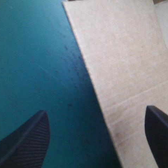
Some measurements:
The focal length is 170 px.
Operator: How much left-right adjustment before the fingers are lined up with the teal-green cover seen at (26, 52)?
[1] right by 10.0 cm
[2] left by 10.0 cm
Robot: 2
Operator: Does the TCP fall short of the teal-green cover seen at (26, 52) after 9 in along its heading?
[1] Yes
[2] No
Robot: 2
